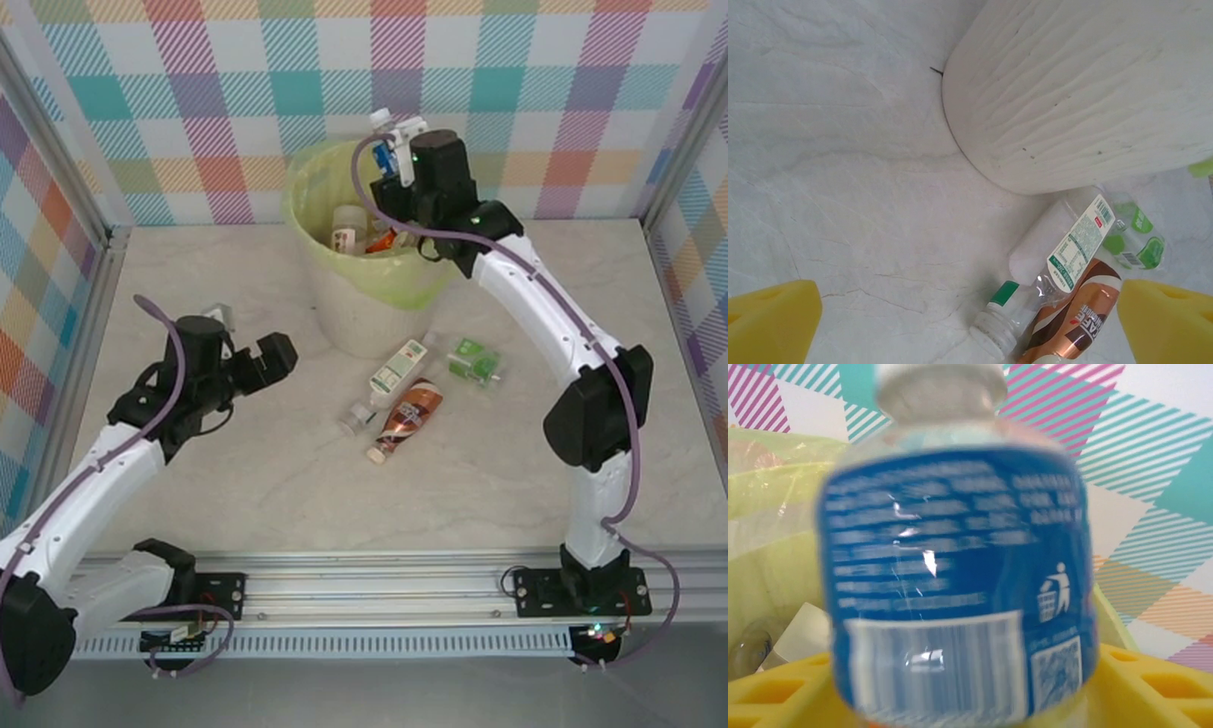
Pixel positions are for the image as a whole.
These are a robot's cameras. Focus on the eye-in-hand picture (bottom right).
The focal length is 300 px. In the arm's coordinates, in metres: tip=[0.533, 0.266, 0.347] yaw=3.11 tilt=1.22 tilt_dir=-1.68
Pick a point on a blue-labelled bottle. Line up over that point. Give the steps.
Blue-labelled bottle: pixel (955, 584)
Spot straight below the gripper: (971, 659)
Offset right in the image: about -0.012 m
Offset up in the image: about -0.002 m
Image right, in the arm's axes = (cos(yaw), sin(yaw)) = (cos(3.11), sin(3.11)) = (-1.000, 0.032)
Image up, in the arm's axes = (-sin(yaw), cos(yaw)) = (-0.032, -1.000)
Move = offset right * image right + offset up * image up = -0.012 * (-1.000, 0.032) + (-0.002) * (-0.032, -1.000) = (0.012, 0.002) m
Goal = tip + move = (0.533, 0.266) + (0.012, 0.002) = (0.545, 0.268) m
Length of the move = sqrt(0.012^2 + 0.002^2) = 0.012 m
Lined up to begin with (within 0.02 m)? 0.012 < 0.02, so yes
